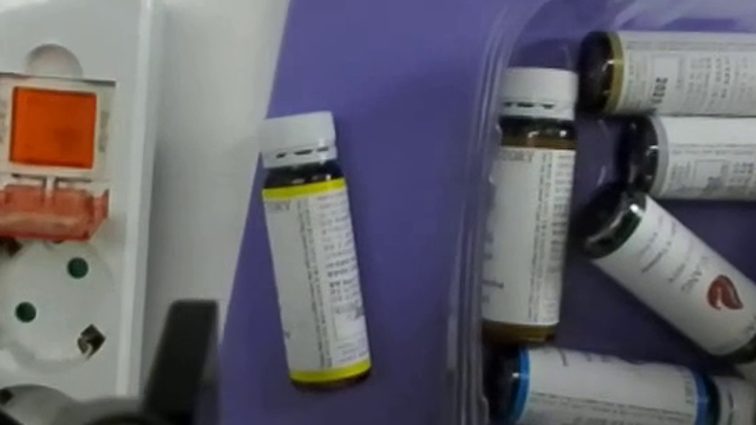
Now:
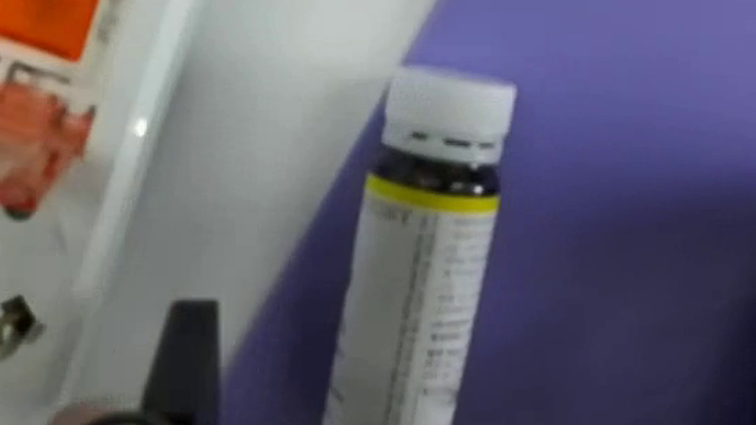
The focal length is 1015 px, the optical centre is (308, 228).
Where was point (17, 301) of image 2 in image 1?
[90, 328]
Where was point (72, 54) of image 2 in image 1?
[87, 164]
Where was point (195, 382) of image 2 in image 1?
on the gripper
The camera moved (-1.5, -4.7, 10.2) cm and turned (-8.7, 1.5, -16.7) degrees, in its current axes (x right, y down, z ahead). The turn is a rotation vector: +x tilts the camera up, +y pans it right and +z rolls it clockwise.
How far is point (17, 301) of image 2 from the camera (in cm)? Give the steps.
Match in image 1: (90, 328)
Lens distortion: small
Corrected for the turn = (90, 328) rotated by (8.7, -1.5, 16.7) degrees = (65, 105)
Shift in y = 105 - 301 = -196 px
Pixels from centre = 105 - 228 = -123 px
Depth = (focal length · move down - pixels from centre · move ahead) / shift = (1015 · (-4.7) - (-123) · 10.2) / (-196) = (-4770.5 - (-1254.6)) / (-196) = -3515.9 / (-196) = 17.9 cm
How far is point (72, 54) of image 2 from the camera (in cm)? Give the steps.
Match in image 1: (87, 164)
Lens distortion: small
Corrected for the turn = (87, 164) rotated by (8.7, -1.5, 16.7) degrees = (105, -60)
Shift in y = -60 - 54 = -114 px
Pixels from centre = -60 - 228 = -288 px
Depth = (focal length · move down - pixels from centre · move ahead) / shift = (1015 · (-4.7) - (-288) · 10.2) / (-114) = (-4770.5 - (-2937.6)) / (-114) = -1832.9 / (-114) = 16.1 cm
